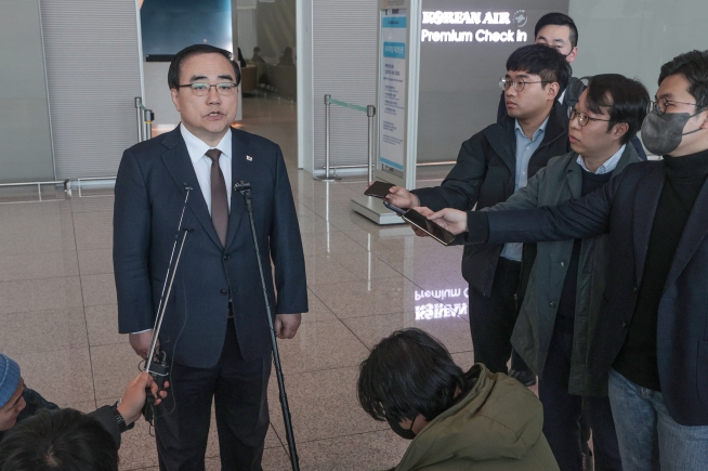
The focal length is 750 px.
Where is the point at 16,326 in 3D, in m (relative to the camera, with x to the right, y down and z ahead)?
(-2.12, 0.57, 4.70)

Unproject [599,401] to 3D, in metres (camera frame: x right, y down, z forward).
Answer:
(0.84, 0.57, 2.56)

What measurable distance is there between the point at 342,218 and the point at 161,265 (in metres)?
5.07

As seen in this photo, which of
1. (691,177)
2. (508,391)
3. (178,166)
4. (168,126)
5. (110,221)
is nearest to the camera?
(508,391)

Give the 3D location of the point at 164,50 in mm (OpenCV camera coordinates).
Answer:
(-4176, -4069, 16406)

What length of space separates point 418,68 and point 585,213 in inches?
190

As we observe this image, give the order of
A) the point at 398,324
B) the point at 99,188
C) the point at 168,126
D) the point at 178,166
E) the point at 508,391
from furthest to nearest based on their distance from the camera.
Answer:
1. the point at 168,126
2. the point at 99,188
3. the point at 398,324
4. the point at 178,166
5. the point at 508,391

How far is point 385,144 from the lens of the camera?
773 cm

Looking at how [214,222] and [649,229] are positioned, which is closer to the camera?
[649,229]

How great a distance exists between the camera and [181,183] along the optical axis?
2.53 meters

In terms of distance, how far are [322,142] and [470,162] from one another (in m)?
6.83

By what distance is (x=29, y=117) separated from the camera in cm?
855

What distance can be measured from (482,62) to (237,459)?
7870 millimetres

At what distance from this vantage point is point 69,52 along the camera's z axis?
28.5 feet

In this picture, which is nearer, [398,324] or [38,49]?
[398,324]

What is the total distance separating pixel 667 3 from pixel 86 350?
7.22 metres

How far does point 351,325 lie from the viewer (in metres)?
4.79

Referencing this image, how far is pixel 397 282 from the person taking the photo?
5.64 m

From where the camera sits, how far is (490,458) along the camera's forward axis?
5.26 ft

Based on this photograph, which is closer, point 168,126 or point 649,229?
point 649,229

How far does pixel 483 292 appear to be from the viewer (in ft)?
10.00

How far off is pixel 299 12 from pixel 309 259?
4.73 m

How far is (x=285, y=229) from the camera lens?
2740mm
